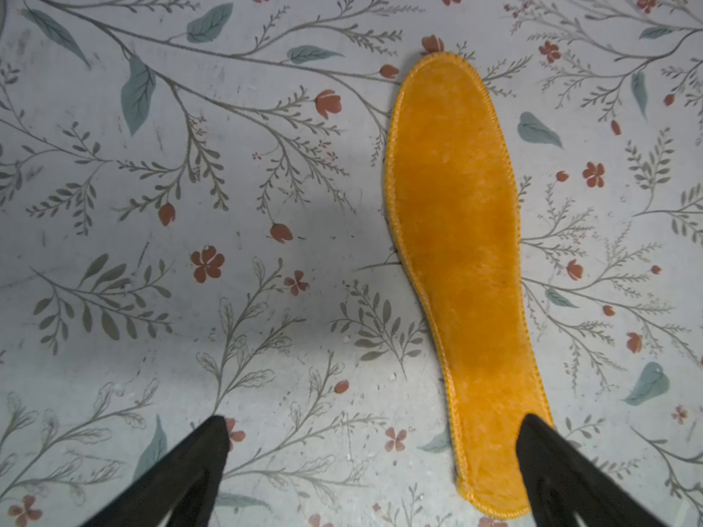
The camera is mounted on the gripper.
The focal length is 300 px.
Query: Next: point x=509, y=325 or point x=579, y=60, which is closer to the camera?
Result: point x=509, y=325
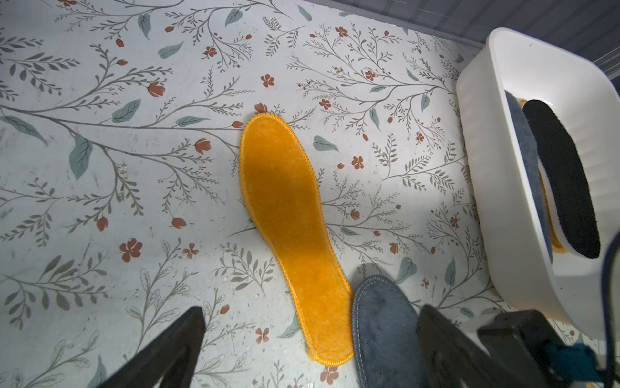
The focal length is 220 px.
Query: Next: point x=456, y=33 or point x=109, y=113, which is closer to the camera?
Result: point x=109, y=113
